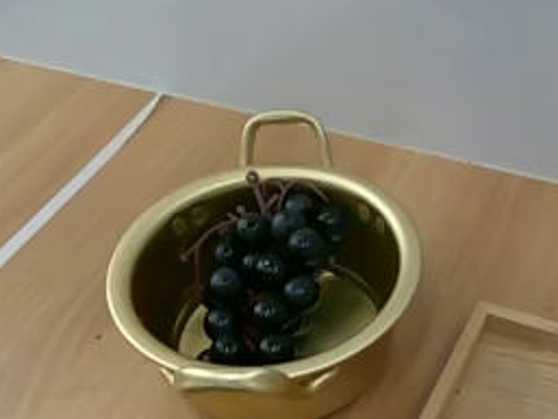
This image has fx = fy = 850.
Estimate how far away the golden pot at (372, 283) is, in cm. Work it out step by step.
Real size ≈ 16.0 cm
Edge pixels: (182, 189), (371, 383)
Size in the image = √((371 − 182)² + (383 − 189)²) = 271 px
Distance = focal length × real size ÷ size in the image = 850 × 16.0 ÷ 271 = 50.2 cm
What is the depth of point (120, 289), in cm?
43.8
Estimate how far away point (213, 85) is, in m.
0.659
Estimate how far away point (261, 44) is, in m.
0.611
